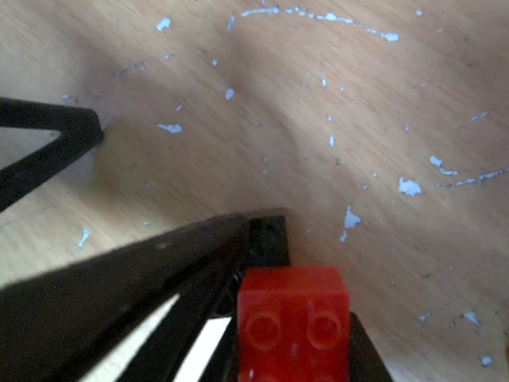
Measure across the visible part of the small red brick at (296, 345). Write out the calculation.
Real span ≈ 3.0 cm
Edge pixels: (238, 345), (349, 345)
Span in the image = 349 - 238 = 111 px
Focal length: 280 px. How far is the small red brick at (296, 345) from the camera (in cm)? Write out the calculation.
Depth = focal length · real span / span in the image = 280 · 3.0 / 111 = 7.6 cm
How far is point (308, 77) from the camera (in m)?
0.118
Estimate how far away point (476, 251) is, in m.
0.105
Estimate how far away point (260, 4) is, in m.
0.123
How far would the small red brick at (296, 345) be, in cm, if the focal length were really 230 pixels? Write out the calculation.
Depth = focal length · real span / span in the image = 230 · 3.0 / 111 = 6.2 cm
